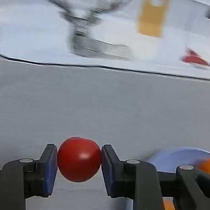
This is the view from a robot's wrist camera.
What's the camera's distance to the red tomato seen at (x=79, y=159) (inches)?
5.6 inches.
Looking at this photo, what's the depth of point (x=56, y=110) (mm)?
333 millimeters.
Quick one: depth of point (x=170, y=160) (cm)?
31.6 centimeters.
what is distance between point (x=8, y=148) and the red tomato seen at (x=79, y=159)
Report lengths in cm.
16.6 centimeters.
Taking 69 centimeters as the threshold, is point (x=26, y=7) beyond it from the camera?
No.
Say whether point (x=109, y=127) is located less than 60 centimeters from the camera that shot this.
Yes.
